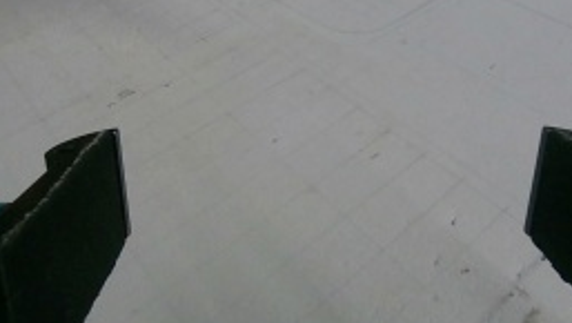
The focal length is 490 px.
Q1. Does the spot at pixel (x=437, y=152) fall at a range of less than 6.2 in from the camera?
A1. no

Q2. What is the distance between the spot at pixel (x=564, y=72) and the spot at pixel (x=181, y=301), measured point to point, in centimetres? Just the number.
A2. 21.2

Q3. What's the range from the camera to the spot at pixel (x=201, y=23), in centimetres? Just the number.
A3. 28.1

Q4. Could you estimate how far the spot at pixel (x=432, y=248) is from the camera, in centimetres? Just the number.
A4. 18.3

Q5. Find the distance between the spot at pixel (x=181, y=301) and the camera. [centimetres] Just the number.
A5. 17.3

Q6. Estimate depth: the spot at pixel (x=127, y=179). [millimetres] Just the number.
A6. 209

